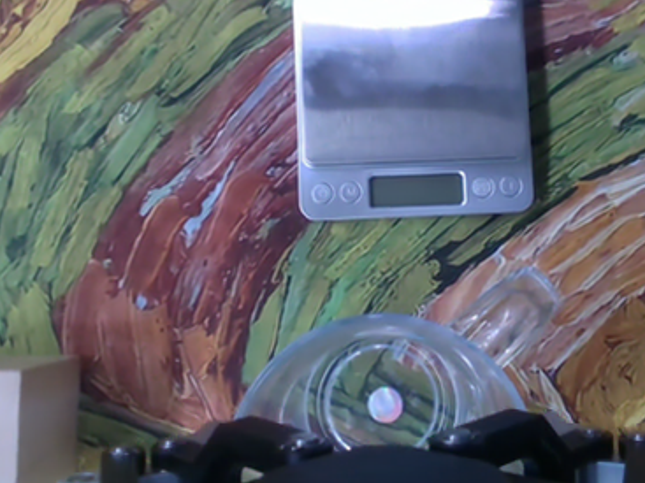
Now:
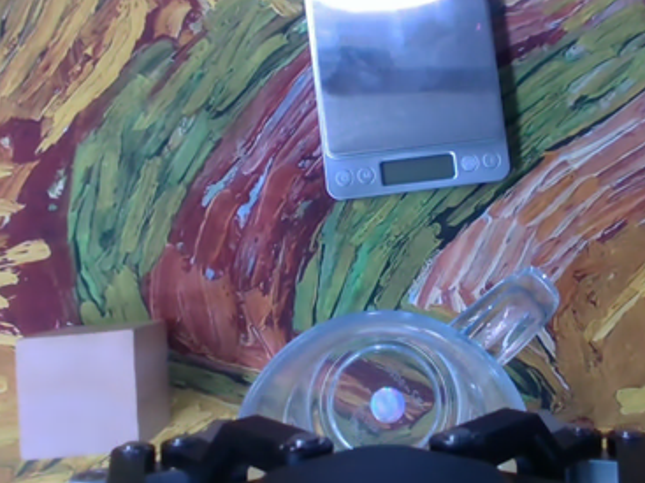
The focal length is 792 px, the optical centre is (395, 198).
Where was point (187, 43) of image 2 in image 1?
[140, 9]
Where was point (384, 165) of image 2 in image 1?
[373, 182]
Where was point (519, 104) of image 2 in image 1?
[551, 118]
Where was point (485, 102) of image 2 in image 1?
[509, 113]
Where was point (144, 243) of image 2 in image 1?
[63, 256]
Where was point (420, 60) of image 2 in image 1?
[431, 54]
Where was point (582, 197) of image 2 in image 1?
[623, 242]
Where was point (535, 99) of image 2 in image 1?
[571, 113]
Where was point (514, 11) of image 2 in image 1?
[552, 2]
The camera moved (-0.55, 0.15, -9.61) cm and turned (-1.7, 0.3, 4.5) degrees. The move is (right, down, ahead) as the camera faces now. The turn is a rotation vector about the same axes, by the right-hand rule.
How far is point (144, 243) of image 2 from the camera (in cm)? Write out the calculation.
In image 1: (63, 256)
Lens distortion: small
With the camera's turn undone = (63, 256) rotated by (1.7, -0.3, -4.5) degrees = (64, 259)
Parallax in x = 64 - 144 = -80 px
Pixels from centre = 64 - 395 = -331 px
Depth = (focal length × move right - pixels from centre × move ahead) / parallax = (792 × (-0.55) - (-331) × (-9.61)) / (-80) = (-435.6 - 3180.91) / (-80) = -3616.51 / (-80) = 45.2 cm
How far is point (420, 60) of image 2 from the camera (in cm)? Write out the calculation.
In image 1: (431, 54)
Lens distortion: small
With the camera's turn undone = (431, 54) rotated by (1.7, -0.3, -4.5) degrees = (415, 27)
Parallax in y = 27 - 60 = -33 px
Pixels from centre = 27 - 198 = -171 px
Depth = (focal length × move down - pixels from centre × move ahead) / parallax = (792 × 0.15 - (-171) × (-9.61)) / (-33) = (118.8 - 1643.31) / (-33) = -1524.51 / (-33) = 46.2 cm
